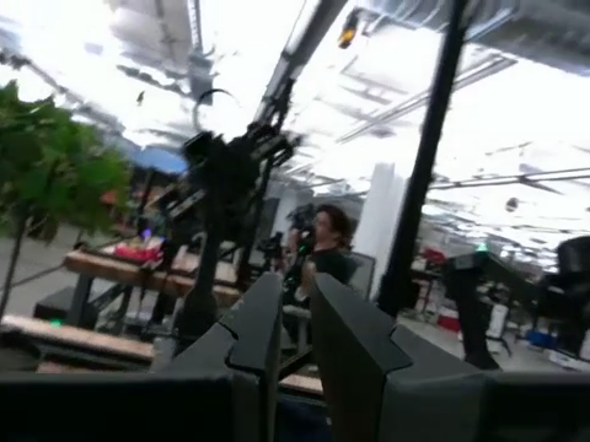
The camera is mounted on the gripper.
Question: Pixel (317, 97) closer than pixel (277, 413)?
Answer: No.

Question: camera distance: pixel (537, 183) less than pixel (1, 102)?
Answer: No.

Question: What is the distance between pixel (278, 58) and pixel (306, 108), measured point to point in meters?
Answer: Straight line: 0.80 m.

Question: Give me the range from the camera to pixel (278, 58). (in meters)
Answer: The camera is 3.96 m from pixel (278, 58).

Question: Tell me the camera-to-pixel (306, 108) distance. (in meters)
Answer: I'd say 4.63 m.

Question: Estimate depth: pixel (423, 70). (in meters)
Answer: Depth: 3.78 m.

